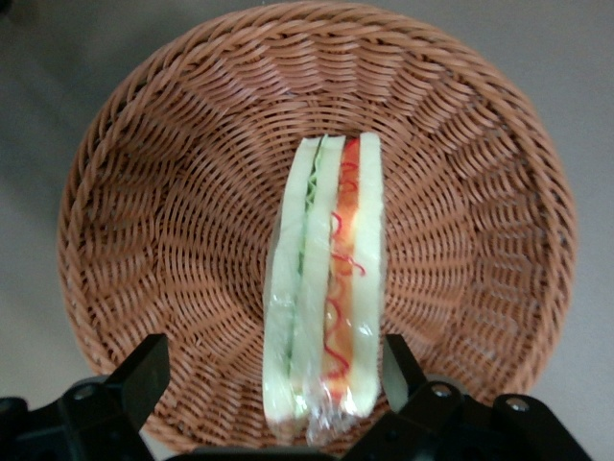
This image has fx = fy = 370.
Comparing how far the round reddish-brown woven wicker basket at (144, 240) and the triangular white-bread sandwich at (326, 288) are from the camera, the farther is the round reddish-brown woven wicker basket.
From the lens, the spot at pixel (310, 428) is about 0.161 m away.
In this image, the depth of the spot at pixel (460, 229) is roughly 0.243 m.
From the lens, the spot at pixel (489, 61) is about 0.239 m away.
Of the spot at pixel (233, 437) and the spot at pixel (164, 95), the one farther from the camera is the spot at pixel (233, 437).
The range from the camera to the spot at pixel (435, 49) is 0.180 m.
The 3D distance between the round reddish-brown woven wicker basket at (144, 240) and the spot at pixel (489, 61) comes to 0.253 m.
